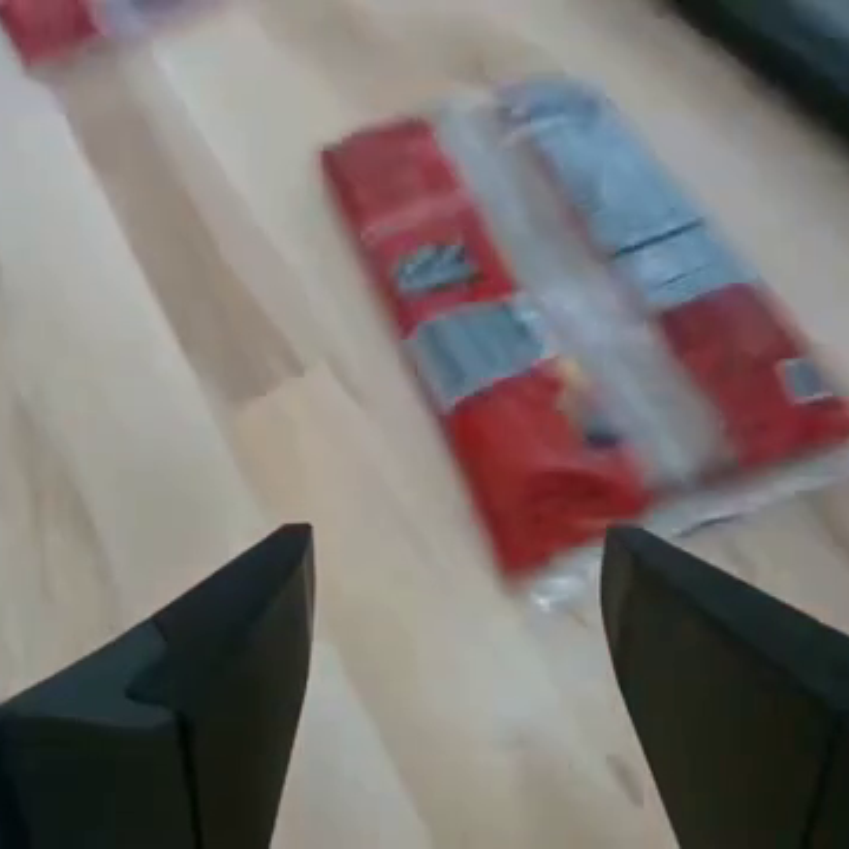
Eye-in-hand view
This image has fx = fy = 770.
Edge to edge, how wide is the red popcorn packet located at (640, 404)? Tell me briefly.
Best guess: 99 mm.

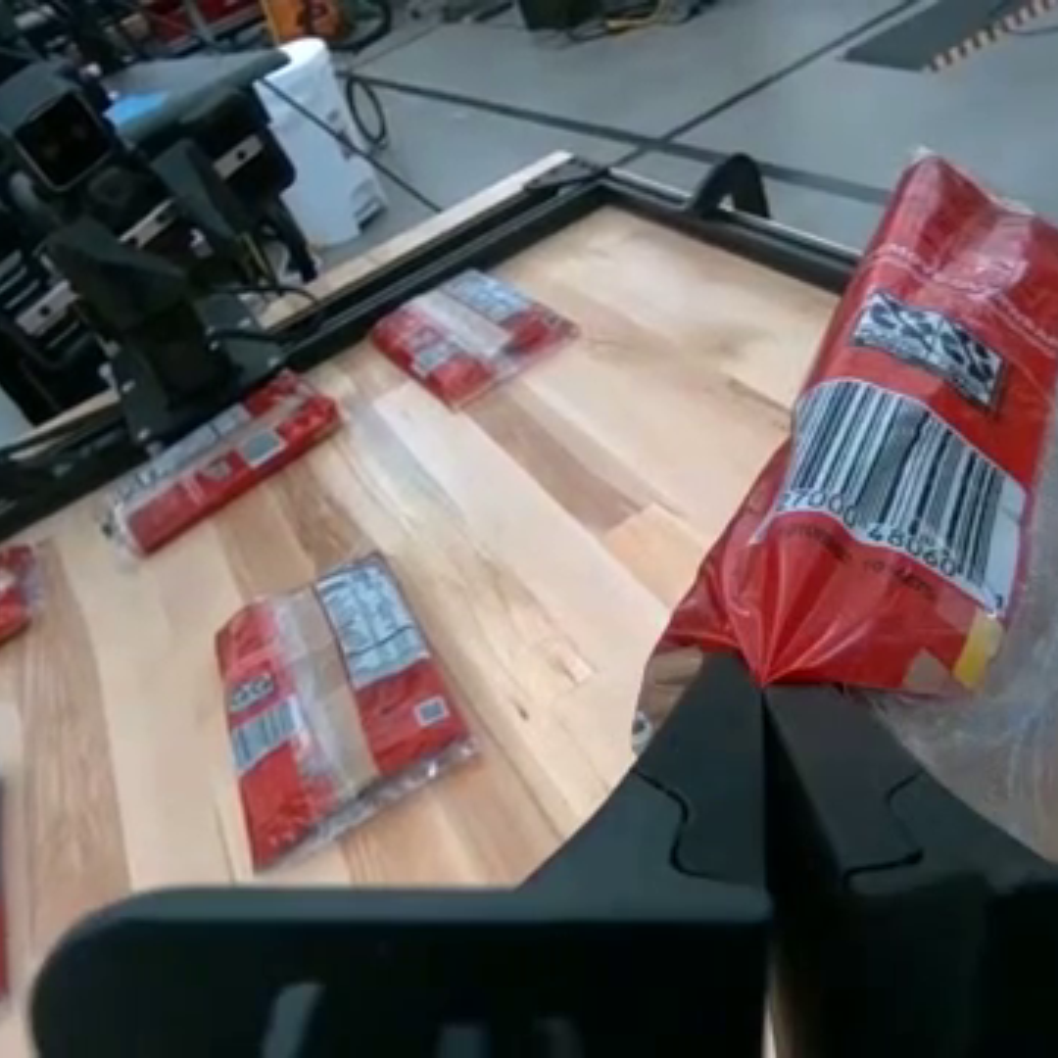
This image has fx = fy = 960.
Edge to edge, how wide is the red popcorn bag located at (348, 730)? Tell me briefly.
Best guess: 103 mm.

